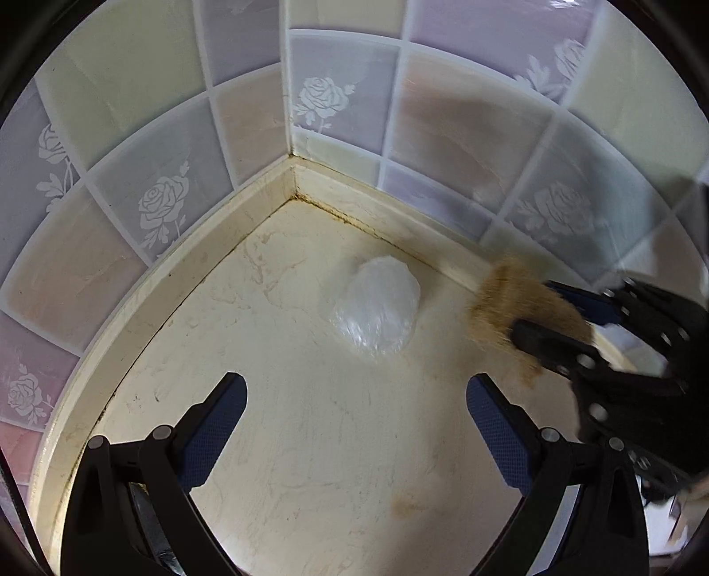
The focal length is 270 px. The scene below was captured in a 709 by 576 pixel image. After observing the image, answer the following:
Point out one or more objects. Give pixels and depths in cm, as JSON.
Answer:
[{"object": "cream countertop", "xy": [310, 443], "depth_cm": 17.2}]

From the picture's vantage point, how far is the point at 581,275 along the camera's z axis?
0.156m

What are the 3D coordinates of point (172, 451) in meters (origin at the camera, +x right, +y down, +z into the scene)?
(-0.054, 0.045, 0.059)

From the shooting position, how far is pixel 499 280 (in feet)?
0.445

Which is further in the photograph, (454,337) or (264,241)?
(264,241)

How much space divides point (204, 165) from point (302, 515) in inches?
10.46

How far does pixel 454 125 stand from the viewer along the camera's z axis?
14.0 centimetres

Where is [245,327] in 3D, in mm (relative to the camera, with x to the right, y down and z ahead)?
(-86, 23, 206)

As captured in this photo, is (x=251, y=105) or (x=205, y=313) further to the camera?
(x=205, y=313)

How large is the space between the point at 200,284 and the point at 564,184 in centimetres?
29.4

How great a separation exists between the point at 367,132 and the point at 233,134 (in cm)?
10.5

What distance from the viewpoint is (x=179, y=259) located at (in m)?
0.185

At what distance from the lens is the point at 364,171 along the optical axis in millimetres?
215

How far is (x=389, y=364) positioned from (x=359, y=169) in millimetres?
164

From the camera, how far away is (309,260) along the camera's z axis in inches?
9.36

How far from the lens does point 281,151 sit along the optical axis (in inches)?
8.99

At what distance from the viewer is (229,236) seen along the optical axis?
22.3 centimetres

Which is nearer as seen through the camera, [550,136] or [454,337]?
[550,136]
